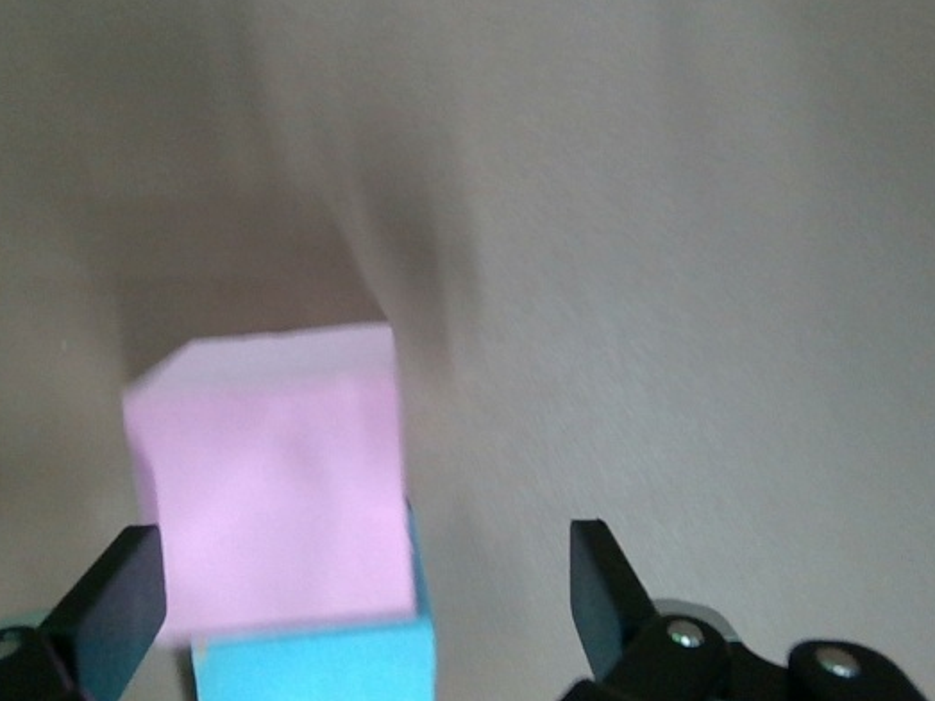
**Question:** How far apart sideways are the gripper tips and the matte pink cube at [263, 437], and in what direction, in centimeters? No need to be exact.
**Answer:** 2 centimeters left to line up with the matte pink cube at [263, 437].

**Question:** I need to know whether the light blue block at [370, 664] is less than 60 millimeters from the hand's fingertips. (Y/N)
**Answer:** Y

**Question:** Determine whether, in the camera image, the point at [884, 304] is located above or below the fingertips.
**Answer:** The point at [884, 304] appears above the fingertips in the camera image.

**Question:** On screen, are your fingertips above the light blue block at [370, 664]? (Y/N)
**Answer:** Y.

